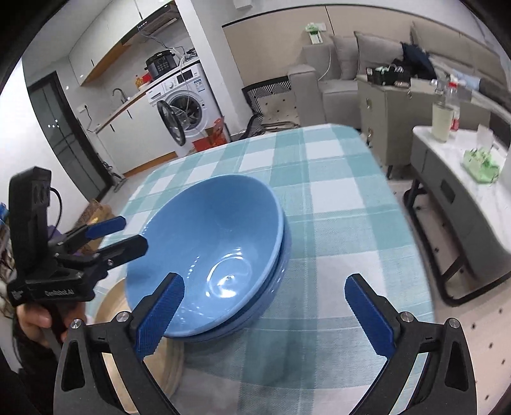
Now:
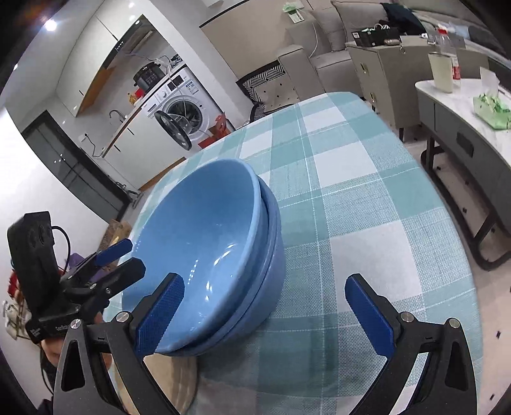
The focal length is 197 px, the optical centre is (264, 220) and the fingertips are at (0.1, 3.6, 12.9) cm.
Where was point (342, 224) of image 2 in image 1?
[328, 247]
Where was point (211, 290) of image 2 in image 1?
[210, 287]
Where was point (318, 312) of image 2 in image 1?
[301, 316]
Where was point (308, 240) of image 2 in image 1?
[297, 256]
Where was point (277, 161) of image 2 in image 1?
[276, 180]
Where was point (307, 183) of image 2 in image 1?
[301, 206]
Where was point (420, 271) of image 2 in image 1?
[387, 293]
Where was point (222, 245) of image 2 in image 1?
[220, 248]
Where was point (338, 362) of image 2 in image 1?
[316, 359]
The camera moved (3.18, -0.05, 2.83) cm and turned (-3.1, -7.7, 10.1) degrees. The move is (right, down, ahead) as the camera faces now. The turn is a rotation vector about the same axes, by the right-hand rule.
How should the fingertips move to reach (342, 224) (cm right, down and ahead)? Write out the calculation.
Same point in image 1: (328, 247)
Lens distortion: small
Without the rotation = (328, 247) rotated by (3.1, 7.7, -10.1) degrees = (361, 223)
Shift in x = 361 − 342 = 19 px
Pixels from centre = 361 − 264 = 97 px
Depth = (focal length × move right − pixels from centre × move ahead) / shift = (197 × 3.18 − 97 × 2.83) / 19 = (626.46 − 274.51) / 19 = 351.95 / 19 = 18.5 cm
Right of the camera ≈ 7.8 cm
Down from the camera ≈ 0.4 cm
From the fingertips = (right, down, depth) − fingertips = (7.8, 0.4, 18.5) − (0.1, 3.6, 12.9) = (7.7, -3.2, 5.6) cm
Between the fingers? no
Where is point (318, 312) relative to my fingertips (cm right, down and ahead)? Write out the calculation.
Same point in image 1: (301, 316)
Lens distortion: significant, but it mostly cancels in the depth
Without the rotation = (301, 316) rotated by (3.1, 7.7, -10.1) degrees = (344, 296)
Shift in x = 344 − 318 = 26 px
Pixels from centre = 344 − 264 = 80 px
Depth = (focal length × move right − pixels from centre × move ahead) / shift = (197 × 3.18 − 80 × 2.83) / 26 = (626.46 − 226.4) / 26 = 400.06 / 26 = 15.4 cm
Right of the camera ≈ 4.7 cm
Down from the camera ≈ 8.0 cm
From the fingertips = (right, down, depth) − fingertips = (4.7, 8.0, 15.4) − (0.1, 3.6, 12.9) = (4.6, 4.4, 2.5) cm
Between the fingers? no
